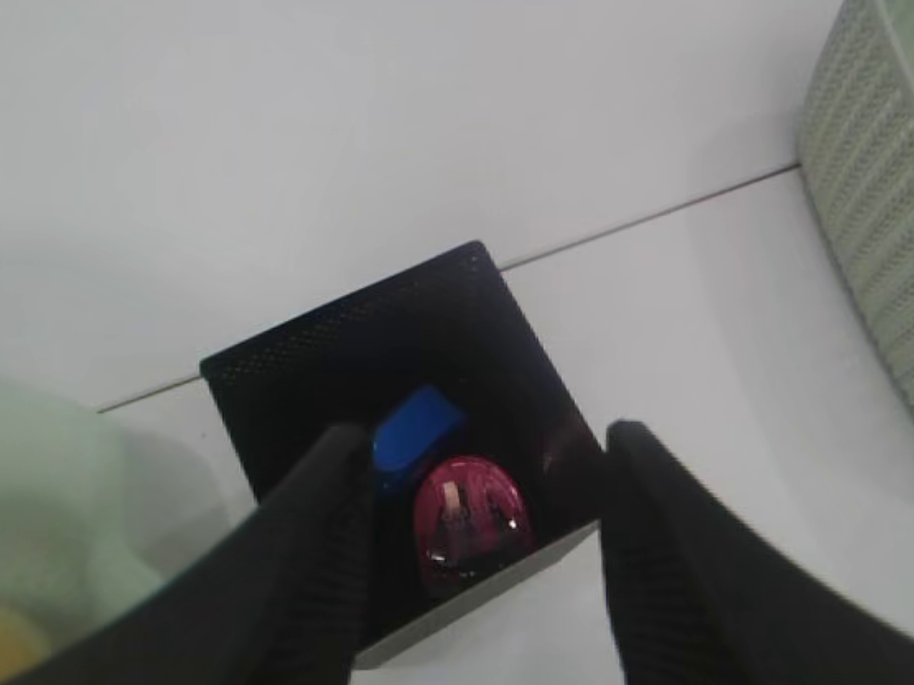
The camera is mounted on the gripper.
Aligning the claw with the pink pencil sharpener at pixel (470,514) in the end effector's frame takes 3 mm to the left and 38 mm down.
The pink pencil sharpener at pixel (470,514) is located 57 mm from the end effector's fingertips.
